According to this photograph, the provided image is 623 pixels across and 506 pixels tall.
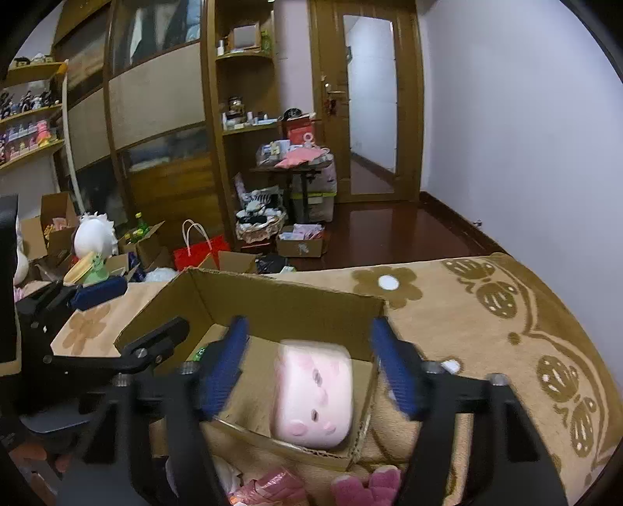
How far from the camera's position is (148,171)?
1170 millimetres

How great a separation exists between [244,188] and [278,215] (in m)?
0.328

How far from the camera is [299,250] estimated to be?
1.254 metres

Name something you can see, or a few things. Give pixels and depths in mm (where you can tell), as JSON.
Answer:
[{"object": "white wall", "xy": [506, 116]}, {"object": "tan blanket", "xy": [459, 311], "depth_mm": 311}, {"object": "red paper bag", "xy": [198, 250], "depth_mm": 870}, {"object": "glass-panelled door", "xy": [370, 105]}]

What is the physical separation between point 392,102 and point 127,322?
2.101m

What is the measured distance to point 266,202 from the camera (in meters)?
1.309

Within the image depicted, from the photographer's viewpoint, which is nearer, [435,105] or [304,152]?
[304,152]

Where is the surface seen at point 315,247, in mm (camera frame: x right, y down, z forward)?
(23, -54, 1247)

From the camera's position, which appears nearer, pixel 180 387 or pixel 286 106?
pixel 180 387

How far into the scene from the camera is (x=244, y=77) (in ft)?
3.589

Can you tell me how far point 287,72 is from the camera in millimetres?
1351

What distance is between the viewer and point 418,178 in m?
1.908

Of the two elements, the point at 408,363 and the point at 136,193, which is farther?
the point at 136,193

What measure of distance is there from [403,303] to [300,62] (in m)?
1.798

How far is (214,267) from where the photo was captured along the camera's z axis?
0.880 metres

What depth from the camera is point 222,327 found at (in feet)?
1.079

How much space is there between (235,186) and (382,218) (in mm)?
1094

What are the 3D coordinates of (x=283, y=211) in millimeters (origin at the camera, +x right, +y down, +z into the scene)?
(-163, -274, 1391)
